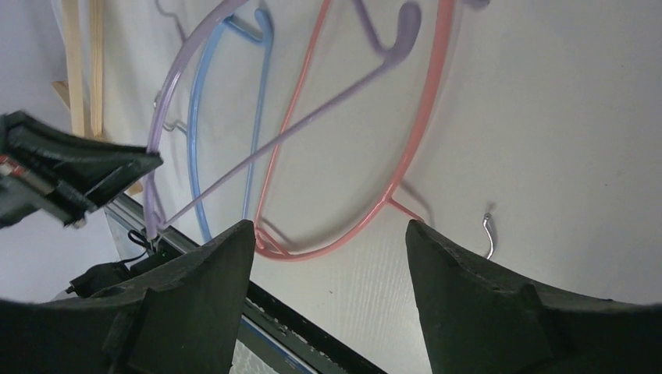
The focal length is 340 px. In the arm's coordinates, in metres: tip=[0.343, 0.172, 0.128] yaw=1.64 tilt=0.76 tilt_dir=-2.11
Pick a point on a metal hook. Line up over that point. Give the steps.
Metal hook: at (488, 216)
Where the gripper would land: (436, 148)
Gap right in the image: about 0.043 m
Gap up in the image: about -0.038 m
Image right, in the arm's axes = (cos(yaw), sin(yaw)) = (cos(1.64), sin(1.64)) = (-0.069, 0.998)
Image up, in the arm's axes = (-sin(yaw), cos(yaw)) = (-0.998, -0.069)
Move = gap right * image right + gap up * image up = 0.043 * (-0.069, 0.998) + (-0.038) * (-0.998, -0.069) = (0.035, 0.046) m
Goal = tip + move = (0.343, 0.172) + (0.035, 0.046) = (0.378, 0.218) m
Length of the move = sqrt(0.035^2 + 0.046^2) = 0.058 m
Already lined up (within 0.02 m)? 0.058 >= 0.02, so no
